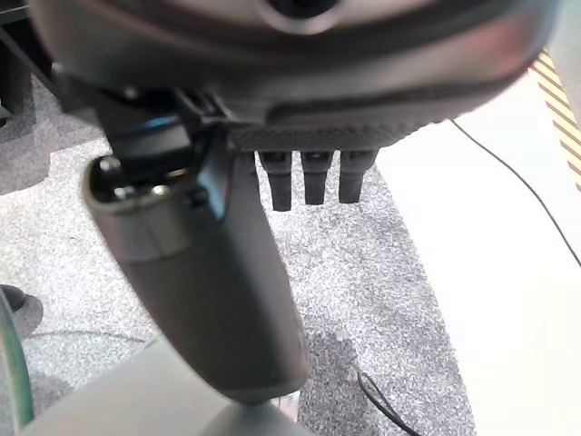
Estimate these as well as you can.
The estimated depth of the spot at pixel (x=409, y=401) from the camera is 0.438 meters.
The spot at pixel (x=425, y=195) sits 0.544 meters from the camera.
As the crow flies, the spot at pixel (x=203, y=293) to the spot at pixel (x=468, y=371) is 0.560 meters.
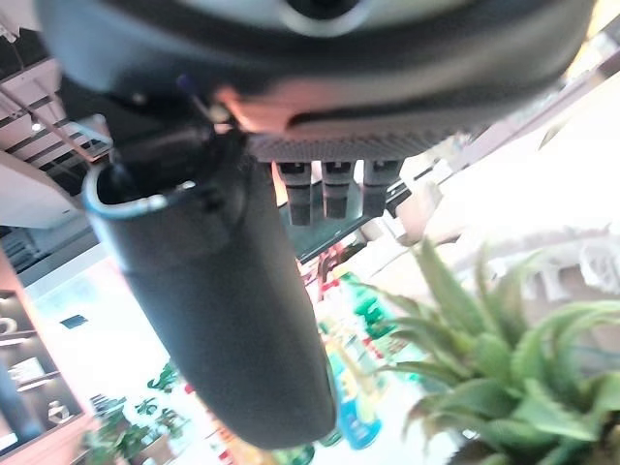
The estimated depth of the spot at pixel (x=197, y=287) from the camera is 0.061 meters.
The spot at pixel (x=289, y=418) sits 0.084 meters from the camera.
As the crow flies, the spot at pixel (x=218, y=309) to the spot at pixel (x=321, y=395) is 0.047 meters.
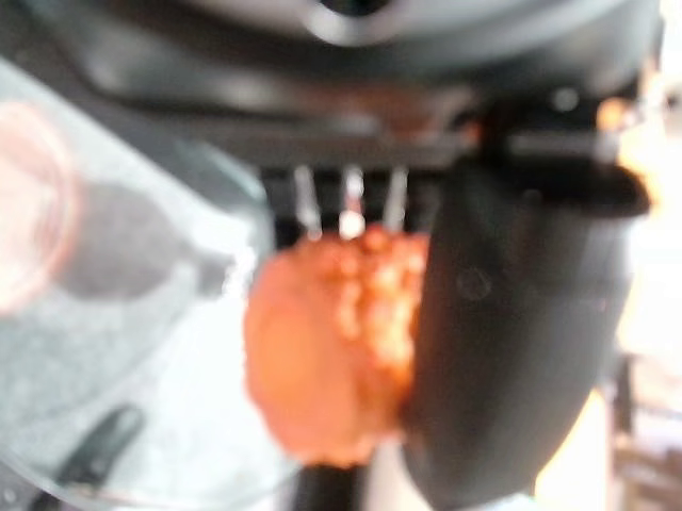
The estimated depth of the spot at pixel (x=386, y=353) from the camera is 0.103 meters.
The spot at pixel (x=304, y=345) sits 0.114 meters from the camera.
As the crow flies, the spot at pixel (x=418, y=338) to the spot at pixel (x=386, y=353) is 0.027 meters.
